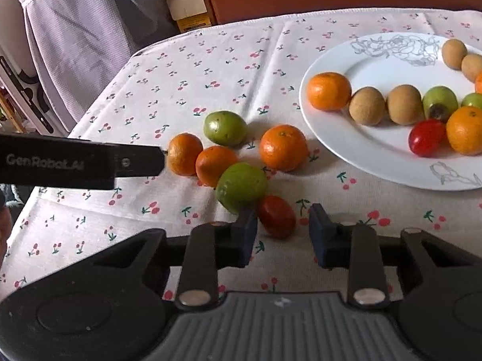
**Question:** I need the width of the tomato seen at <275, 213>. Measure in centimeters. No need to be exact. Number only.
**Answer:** 2

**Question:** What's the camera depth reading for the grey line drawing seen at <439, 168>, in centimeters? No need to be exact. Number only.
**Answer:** 16

